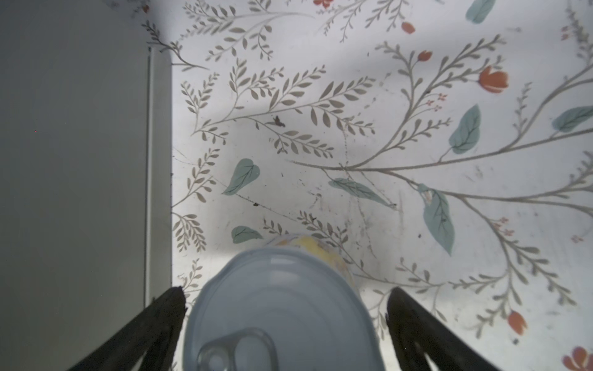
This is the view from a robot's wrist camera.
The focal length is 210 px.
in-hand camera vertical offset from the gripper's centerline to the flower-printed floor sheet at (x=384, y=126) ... Up 2.2 inches
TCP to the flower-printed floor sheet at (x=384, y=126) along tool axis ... 3.0 inches
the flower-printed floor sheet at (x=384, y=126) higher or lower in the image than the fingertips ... Higher
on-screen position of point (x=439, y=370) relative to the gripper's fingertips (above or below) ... Below
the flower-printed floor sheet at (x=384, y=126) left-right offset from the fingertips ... Right 2.7 inches
